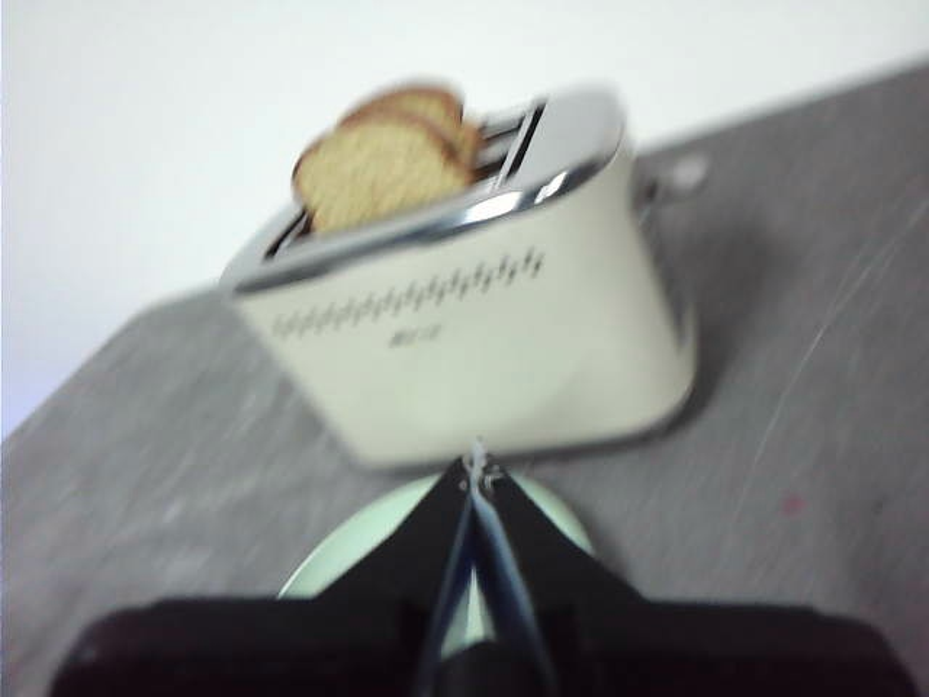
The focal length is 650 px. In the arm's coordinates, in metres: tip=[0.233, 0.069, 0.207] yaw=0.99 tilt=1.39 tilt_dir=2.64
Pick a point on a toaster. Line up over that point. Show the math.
Toaster: pixel (479, 327)
Where the gripper would land: below the picture
Offset right in the picture ≈ -0.030 m
Offset up in the picture ≈ 0.195 m
Picture right, in the arm's axes = (cos(yaw), sin(yaw)) = (cos(0.99), sin(0.99)) = (0.549, 0.836)
Picture up, in the arm's axes = (-sin(yaw), cos(yaw)) = (-0.836, 0.549)
Move = offset right × picture right + offset up × picture up = -0.030 × (0.549, 0.836) + 0.195 × (-0.836, 0.549) = (-0.179, 0.082) m
New position = tip + move = (0.233, 0.069) + (-0.179, 0.082) = (0.054, 0.151) m
Length of the move = √((-0.179)² + 0.082²) = 0.197 m
Lined up before moving (within 0.02 m)? 0.197 ≥ 0.02, so no
